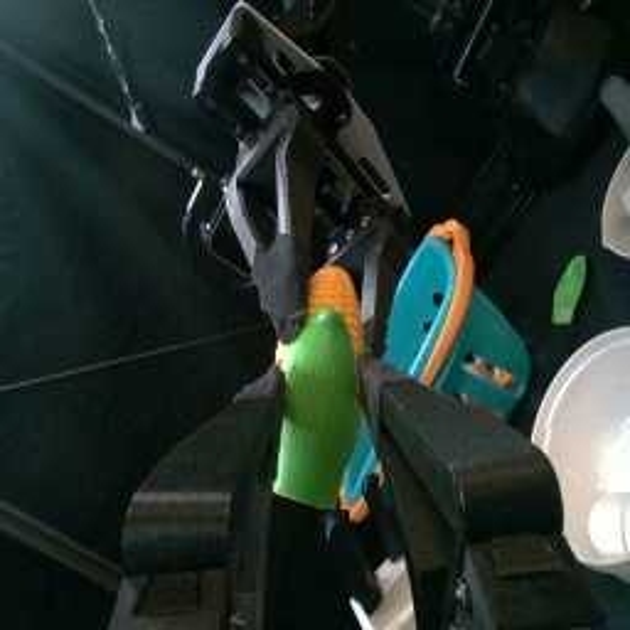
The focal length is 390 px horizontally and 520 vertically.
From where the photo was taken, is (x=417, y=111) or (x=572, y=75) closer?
(x=572, y=75)

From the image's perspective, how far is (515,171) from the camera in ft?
1.746

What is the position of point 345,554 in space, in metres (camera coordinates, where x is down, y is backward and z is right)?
(0.119, -0.256, 0.020)

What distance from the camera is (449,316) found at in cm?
34.7

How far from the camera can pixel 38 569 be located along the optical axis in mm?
382

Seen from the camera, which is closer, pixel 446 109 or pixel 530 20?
pixel 530 20

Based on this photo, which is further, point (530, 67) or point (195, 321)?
point (195, 321)

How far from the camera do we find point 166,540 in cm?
6.9

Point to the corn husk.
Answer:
(316, 424)

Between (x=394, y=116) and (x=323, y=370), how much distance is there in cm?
59.5

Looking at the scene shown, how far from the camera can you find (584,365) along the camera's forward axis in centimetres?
28.1

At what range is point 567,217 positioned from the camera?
434 mm

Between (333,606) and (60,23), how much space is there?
2.674 ft

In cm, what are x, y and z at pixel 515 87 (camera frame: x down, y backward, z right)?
(-20.6, -45.6, 23.8)

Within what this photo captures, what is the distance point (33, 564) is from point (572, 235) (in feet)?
2.022

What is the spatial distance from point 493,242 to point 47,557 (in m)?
0.615

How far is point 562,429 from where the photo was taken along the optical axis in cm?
28.9

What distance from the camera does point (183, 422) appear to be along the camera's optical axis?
52.8 centimetres
